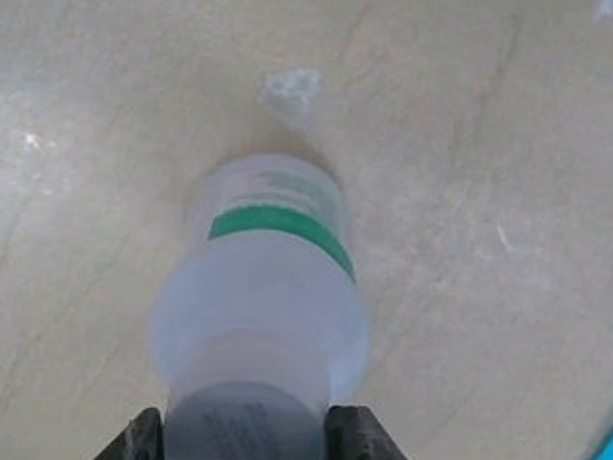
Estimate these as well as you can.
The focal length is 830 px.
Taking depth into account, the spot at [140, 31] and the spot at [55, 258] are 68 millimeters apart.
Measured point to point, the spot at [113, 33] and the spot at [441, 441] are 161 millimeters apart.
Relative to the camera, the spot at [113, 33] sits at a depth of 211 millimeters.
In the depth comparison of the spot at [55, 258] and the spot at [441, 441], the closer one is the spot at [55, 258].
